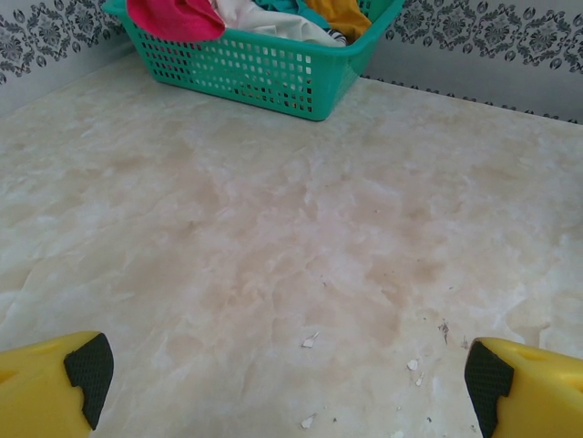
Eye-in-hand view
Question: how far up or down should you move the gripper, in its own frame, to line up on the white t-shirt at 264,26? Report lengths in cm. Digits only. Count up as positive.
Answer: 9.4

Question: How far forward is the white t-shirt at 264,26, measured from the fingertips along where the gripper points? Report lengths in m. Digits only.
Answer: 0.383

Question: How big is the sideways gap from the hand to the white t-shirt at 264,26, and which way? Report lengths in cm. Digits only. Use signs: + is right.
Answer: -2.7

